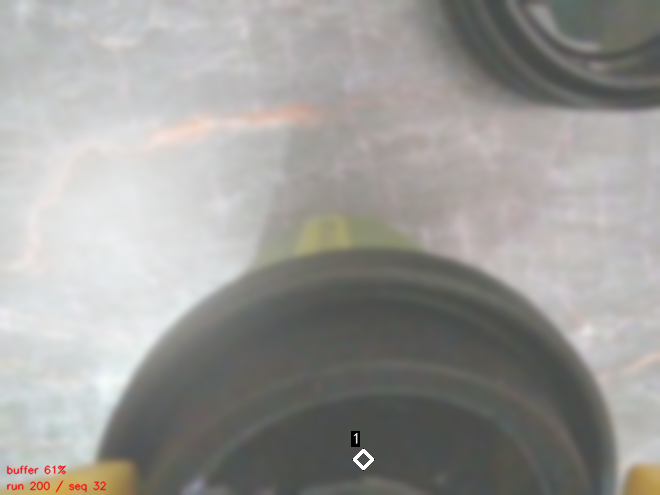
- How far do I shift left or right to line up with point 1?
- left 0.003 m
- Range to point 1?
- 0.084 m
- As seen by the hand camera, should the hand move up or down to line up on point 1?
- up
